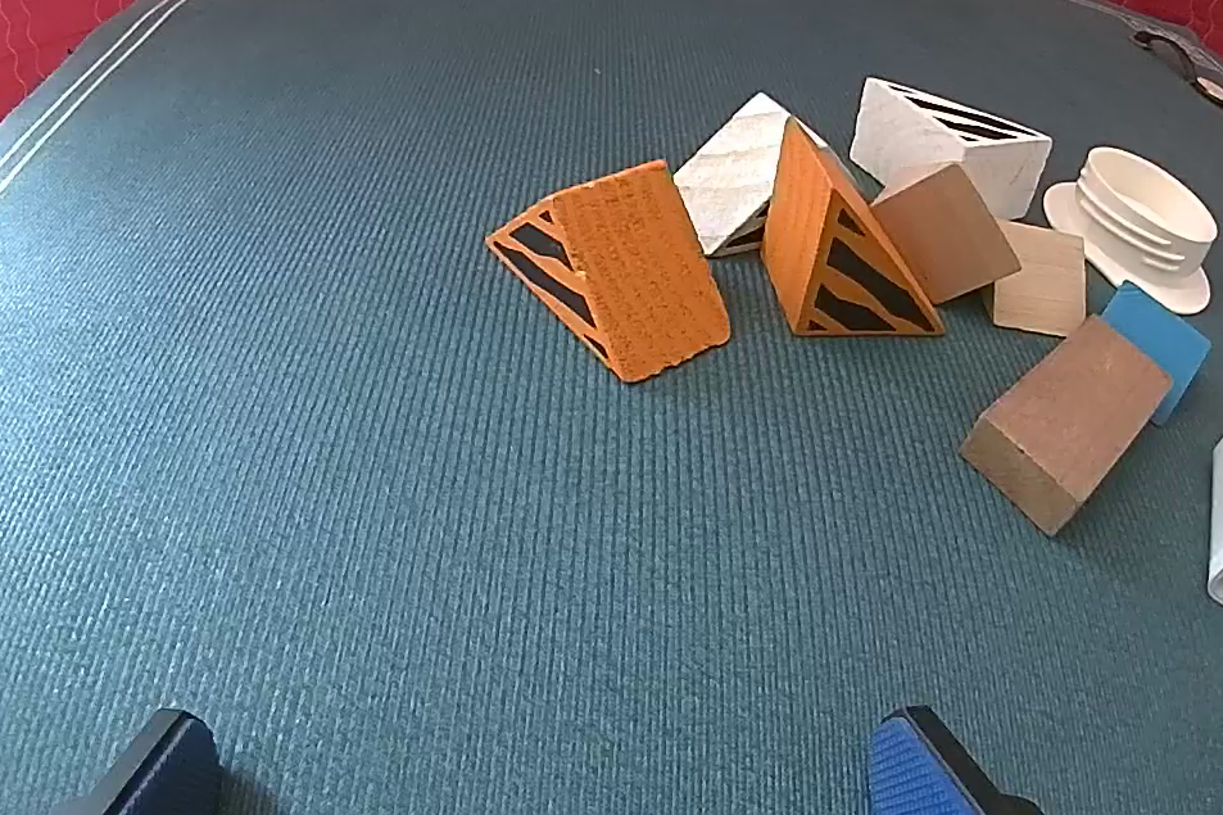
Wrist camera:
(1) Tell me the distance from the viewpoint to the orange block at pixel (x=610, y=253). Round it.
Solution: 15 cm
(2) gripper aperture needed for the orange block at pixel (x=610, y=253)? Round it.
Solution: 3 cm
